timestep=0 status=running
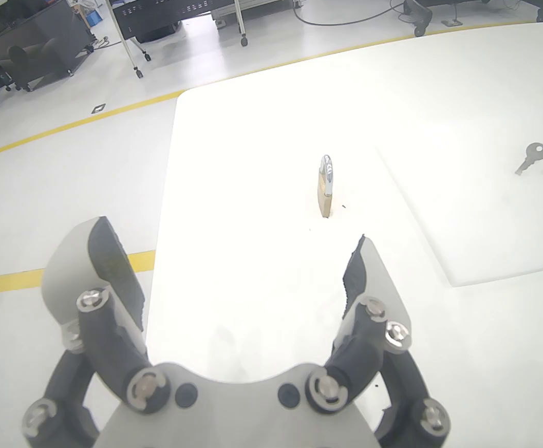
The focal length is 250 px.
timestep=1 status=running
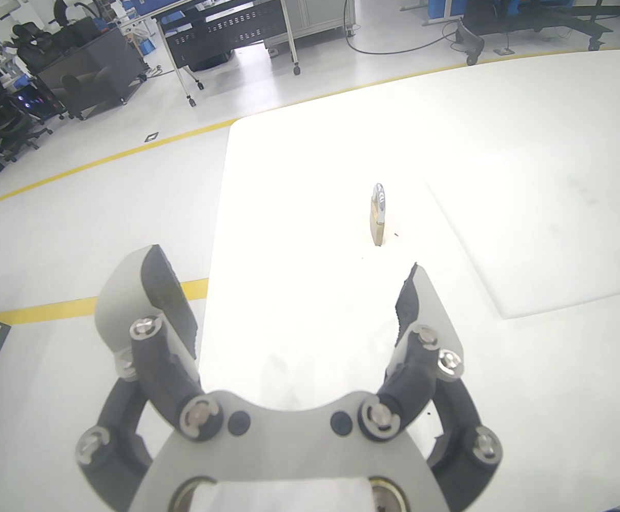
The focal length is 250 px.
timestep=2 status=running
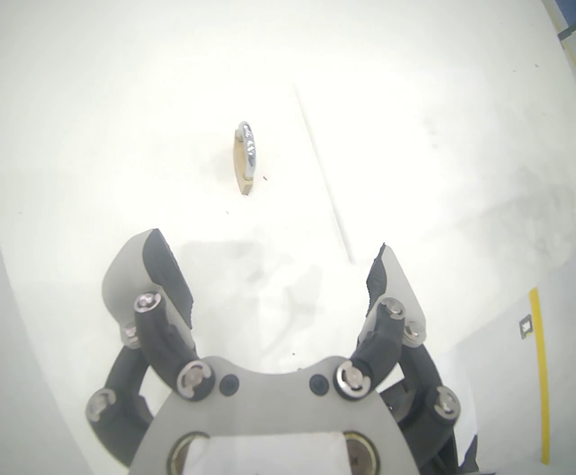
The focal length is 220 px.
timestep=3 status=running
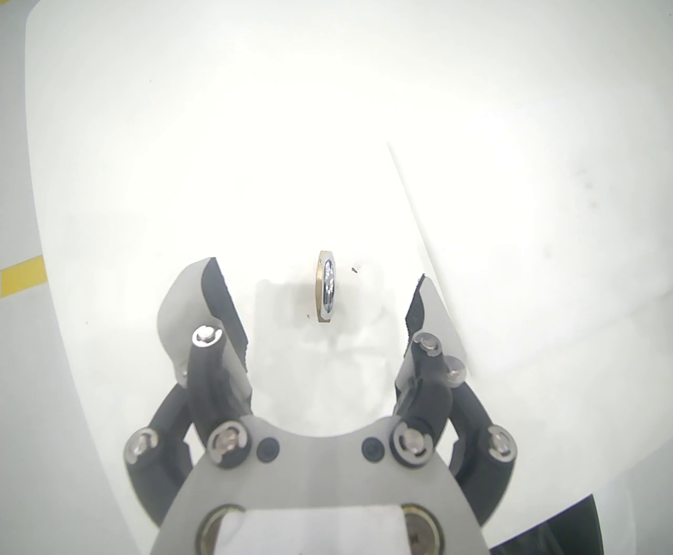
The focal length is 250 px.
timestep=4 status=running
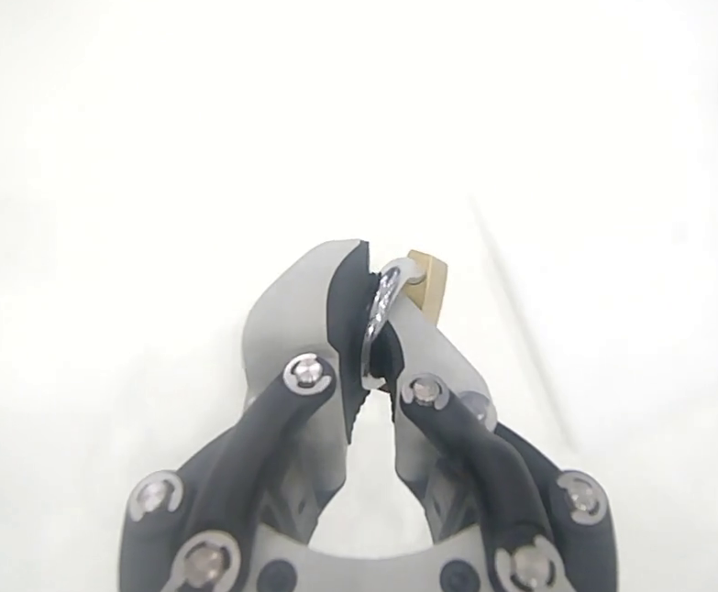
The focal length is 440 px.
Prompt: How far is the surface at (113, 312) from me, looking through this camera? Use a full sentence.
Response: The picture puts the surface at (113, 312) at a depth of 0.185 metres.

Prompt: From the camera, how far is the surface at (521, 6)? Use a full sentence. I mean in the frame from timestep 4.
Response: The depth at the surface at (521, 6) is 0.206 metres.

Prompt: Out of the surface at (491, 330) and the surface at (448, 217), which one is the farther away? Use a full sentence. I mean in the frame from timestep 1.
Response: Of the surface at (491, 330) and the surface at (448, 217), the camera is farther from the surface at (448, 217).

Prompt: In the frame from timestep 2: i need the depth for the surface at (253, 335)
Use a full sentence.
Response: The surface at (253, 335) appears at a camera distance of 0.194 metres.

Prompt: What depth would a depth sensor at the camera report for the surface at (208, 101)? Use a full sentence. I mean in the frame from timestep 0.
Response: The camera sees the surface at (208, 101) at a depth of 0.455 metres.

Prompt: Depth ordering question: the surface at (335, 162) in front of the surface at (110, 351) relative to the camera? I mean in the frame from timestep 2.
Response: no

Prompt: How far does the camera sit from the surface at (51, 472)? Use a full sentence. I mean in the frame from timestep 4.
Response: The depth of the surface at (51, 472) is 0.178 metres.

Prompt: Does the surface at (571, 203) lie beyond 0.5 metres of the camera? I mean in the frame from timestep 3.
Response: no

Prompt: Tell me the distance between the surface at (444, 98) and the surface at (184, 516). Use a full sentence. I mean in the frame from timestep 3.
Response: The Euclidean distance from the surface at (444, 98) to the surface at (184, 516) measures 0.282 metres.

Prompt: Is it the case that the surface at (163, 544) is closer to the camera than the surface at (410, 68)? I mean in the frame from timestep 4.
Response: yes

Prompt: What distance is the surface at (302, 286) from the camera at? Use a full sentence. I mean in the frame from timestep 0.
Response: The picture puts the surface at (302, 286) at a depth of 0.240 metres.

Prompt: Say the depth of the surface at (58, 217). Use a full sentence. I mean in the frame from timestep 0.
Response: In camera coordinates, the surface at (58, 217) has a depth of 1.365 metres.

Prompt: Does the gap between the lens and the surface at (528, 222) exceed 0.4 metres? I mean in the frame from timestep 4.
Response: no

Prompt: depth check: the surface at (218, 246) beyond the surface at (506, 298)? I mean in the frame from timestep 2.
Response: no

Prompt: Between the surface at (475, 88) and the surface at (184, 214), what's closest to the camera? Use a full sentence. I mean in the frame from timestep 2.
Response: Between the surface at (184, 214) and the surface at (475, 88), the nearer to the camera turns out to be the surface at (184, 214).

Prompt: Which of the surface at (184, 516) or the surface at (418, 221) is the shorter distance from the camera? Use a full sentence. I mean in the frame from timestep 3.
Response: Depth-wise, of the surface at (184, 516) and the surface at (418, 221), the nearer is the surface at (184, 516).

